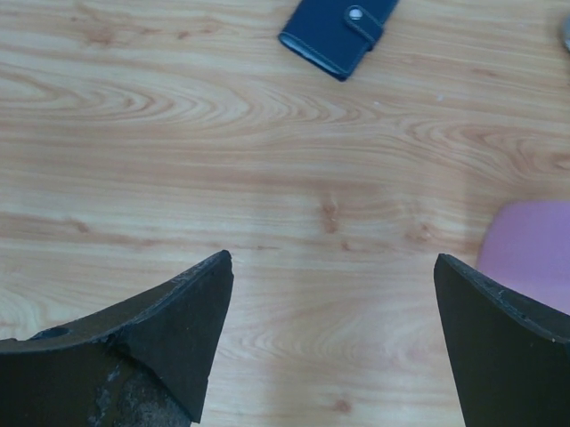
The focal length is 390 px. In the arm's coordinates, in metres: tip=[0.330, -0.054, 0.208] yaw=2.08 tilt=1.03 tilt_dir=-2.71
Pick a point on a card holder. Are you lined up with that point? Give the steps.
Card holder: at (333, 30)
Going straight down, the gripper lands at: (303, 265)
Gap right in the image ≈ 0.020 m
Gap up in the image ≈ 0.211 m
Image right, in the arm's axes = (cos(yaw), sin(yaw)) = (cos(2.08), sin(2.08)) = (-0.487, 0.873)
Image up, in the arm's axes = (-sin(yaw), cos(yaw)) = (-0.873, -0.487)
Move = gap right * image right + gap up * image up = 0.020 * (-0.487, 0.873) + 0.211 * (-0.873, -0.487) = (-0.194, -0.085) m
Goal = tip + move = (0.330, -0.054) + (-0.194, -0.085) = (0.136, -0.139) m
Length of the move = sqrt((-0.194)^2 + (-0.085)^2) = 0.212 m
Lined up (within 0.02 m)? 0.212 >= 0.02, so no
